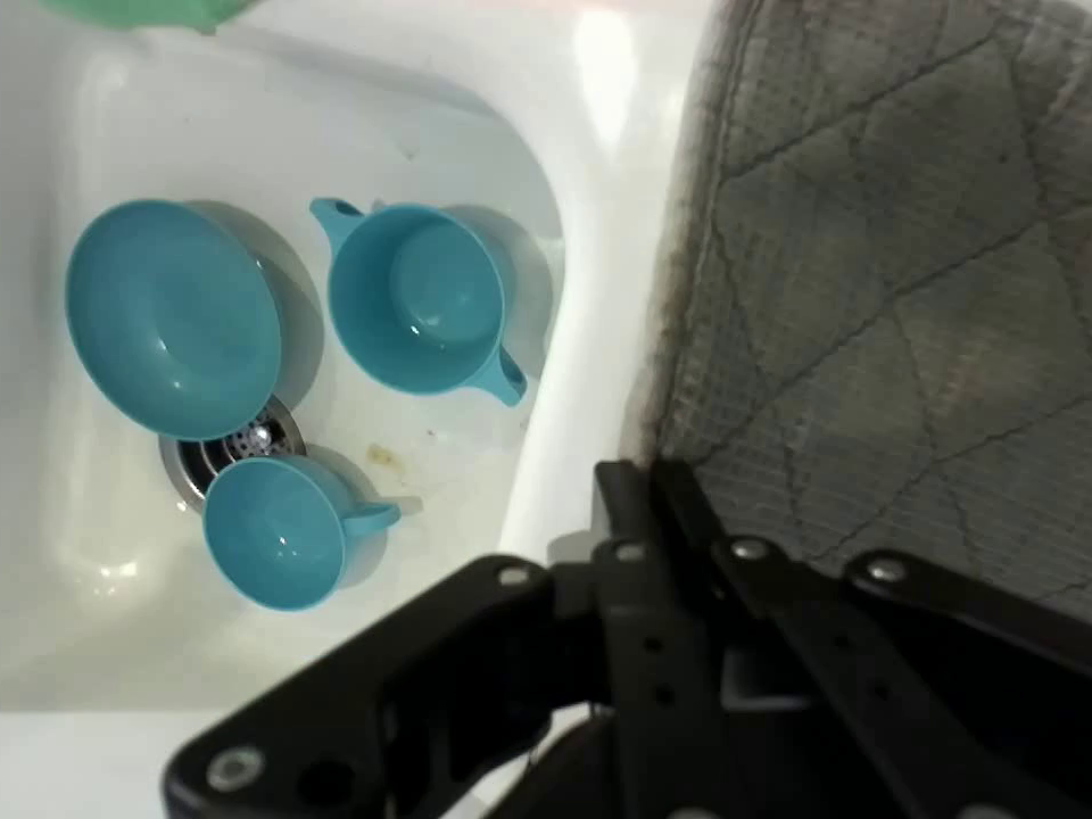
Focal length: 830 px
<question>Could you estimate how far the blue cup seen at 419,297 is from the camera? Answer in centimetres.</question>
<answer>It's about 46.3 centimetres away.</answer>
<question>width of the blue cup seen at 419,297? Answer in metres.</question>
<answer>Approximately 0.095 metres.</answer>
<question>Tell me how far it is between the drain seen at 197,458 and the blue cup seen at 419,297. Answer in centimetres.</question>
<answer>approx 20.5 centimetres</answer>
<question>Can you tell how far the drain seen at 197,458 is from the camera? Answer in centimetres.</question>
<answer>55.5 centimetres from the camera.</answer>
